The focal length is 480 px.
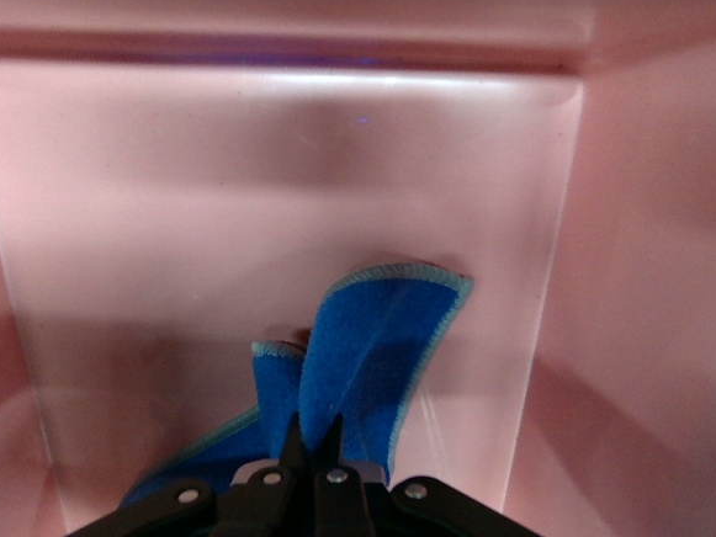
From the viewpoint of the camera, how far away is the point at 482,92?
0.16m

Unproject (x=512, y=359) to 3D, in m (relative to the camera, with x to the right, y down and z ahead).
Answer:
(0.065, 0.038, 0.203)

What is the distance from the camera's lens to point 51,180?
7.02 inches

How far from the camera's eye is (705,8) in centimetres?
10.8

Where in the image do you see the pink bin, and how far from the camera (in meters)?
[260,161], 0.174 meters

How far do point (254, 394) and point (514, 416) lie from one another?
11.7 cm

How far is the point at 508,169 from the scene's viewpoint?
0.17 metres

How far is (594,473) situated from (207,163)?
17.0 centimetres

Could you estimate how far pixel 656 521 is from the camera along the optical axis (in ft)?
0.41

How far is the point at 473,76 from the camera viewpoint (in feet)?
0.53

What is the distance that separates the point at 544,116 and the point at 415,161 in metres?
0.05

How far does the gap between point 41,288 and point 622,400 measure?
8.64 inches

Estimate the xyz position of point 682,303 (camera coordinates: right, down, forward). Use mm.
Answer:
(79, 9, 116)

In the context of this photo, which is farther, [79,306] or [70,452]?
[70,452]

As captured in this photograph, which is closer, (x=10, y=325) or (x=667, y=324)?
(x=667, y=324)

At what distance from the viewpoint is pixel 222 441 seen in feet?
0.70

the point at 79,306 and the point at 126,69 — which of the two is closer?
the point at 126,69

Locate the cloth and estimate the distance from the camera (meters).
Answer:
(378, 335), 0.164 meters

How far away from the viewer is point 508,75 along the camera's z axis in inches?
6.33
